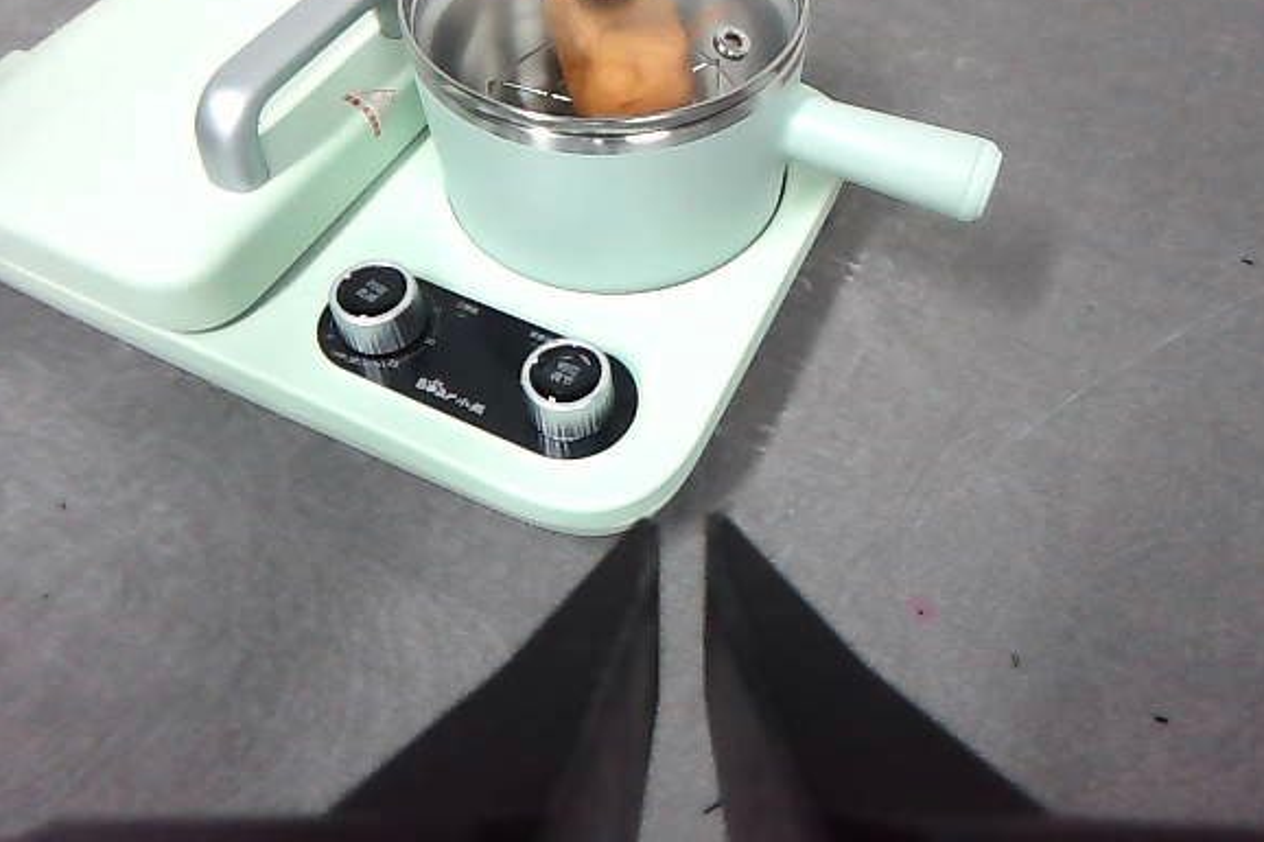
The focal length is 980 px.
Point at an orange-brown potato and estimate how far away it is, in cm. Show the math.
Pixel: (624, 44)
Opposite edges: (558, 50), (687, 50)
Span in the image = 687 − 558 = 129 px
Real span ≈ 5.0 cm
Depth = focal length × real span / span in the image = 980 × 5.0 / 129 = 38.0 cm
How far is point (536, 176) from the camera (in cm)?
35.6
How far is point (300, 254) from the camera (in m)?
0.41
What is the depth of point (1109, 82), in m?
0.57
